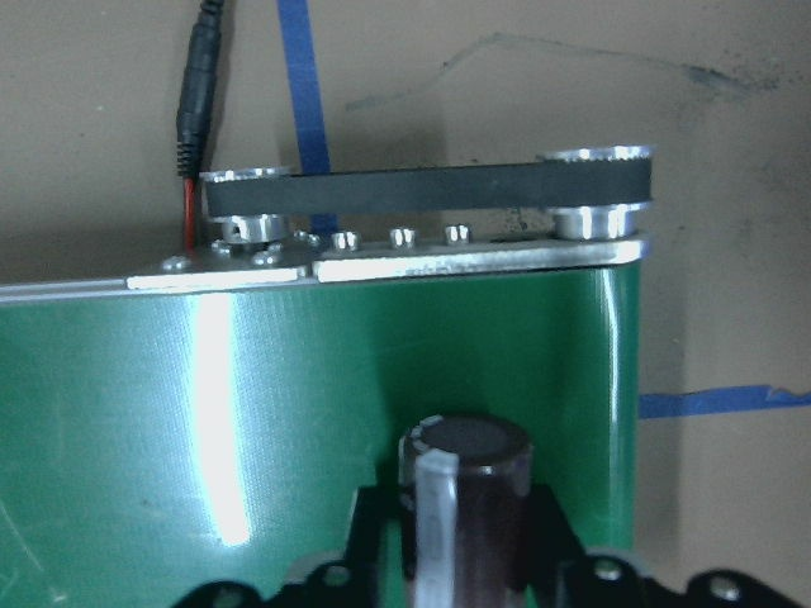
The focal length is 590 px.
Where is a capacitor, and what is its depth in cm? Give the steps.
Position in the image: (465, 465)
Edge pixels: (402, 511), (525, 511)
Apparent size = 525 - 402 = 123 px
Physical size: about 2.9 cm
Depth = focal length * physical size / apparent size = 590 * 2.9 / 123 = 13.9 cm
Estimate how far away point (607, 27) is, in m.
0.192
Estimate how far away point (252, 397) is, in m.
0.155
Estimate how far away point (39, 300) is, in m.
0.151
